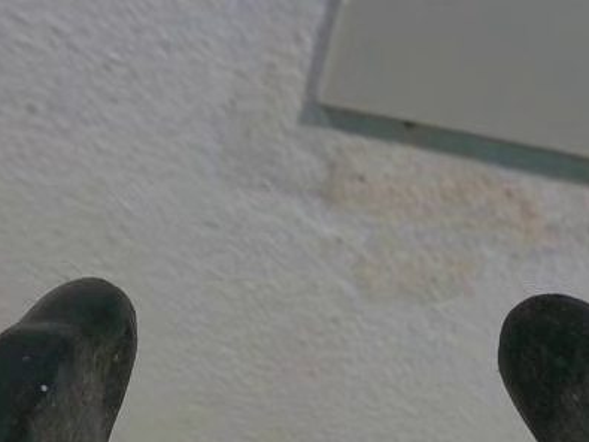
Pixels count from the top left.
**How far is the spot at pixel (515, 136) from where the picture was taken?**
16.0 cm

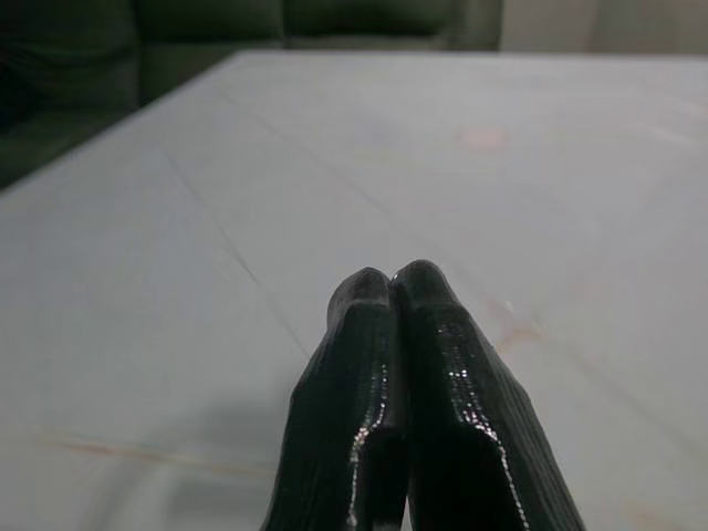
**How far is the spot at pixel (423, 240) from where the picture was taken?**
30.0 cm

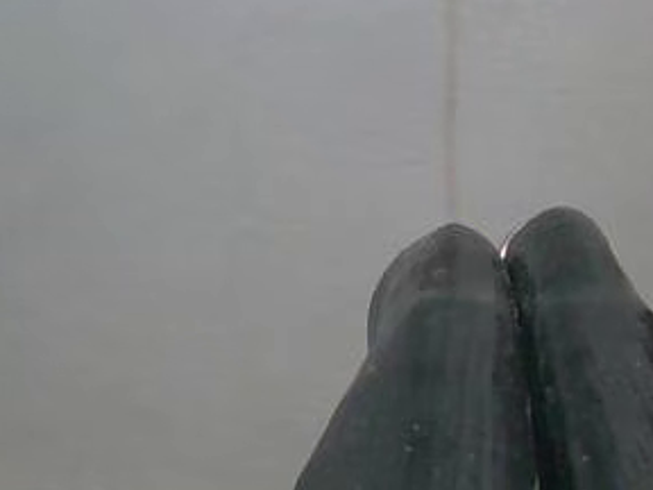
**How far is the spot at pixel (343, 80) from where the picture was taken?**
72.8 cm

